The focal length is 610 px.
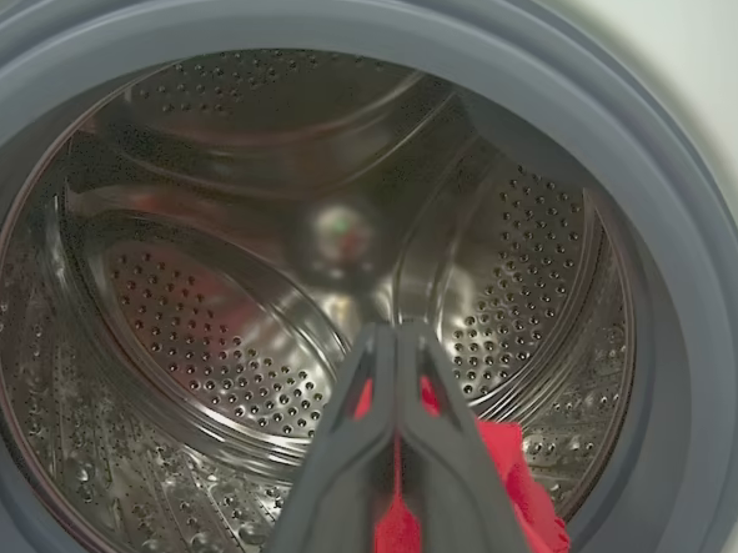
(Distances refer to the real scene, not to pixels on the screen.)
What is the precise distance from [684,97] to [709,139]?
13 millimetres

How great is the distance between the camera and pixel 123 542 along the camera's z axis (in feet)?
1.016

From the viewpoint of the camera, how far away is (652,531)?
0.219 meters

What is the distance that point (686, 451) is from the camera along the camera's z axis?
201 mm

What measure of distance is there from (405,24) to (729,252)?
10.9 cm

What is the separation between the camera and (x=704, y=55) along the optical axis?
0.148 meters

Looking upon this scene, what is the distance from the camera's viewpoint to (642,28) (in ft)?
0.485

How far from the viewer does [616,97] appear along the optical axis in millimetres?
149

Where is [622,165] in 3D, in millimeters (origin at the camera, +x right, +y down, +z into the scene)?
(68, -30, 156)

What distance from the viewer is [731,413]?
7.15 inches

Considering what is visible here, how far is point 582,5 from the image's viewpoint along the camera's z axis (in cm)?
14.8

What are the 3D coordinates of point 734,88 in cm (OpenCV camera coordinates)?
(9.6, -4.9, 15.0)

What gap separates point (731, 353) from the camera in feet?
0.569

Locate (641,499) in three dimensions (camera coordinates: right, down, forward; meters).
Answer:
(0.104, 0.085, 0.229)
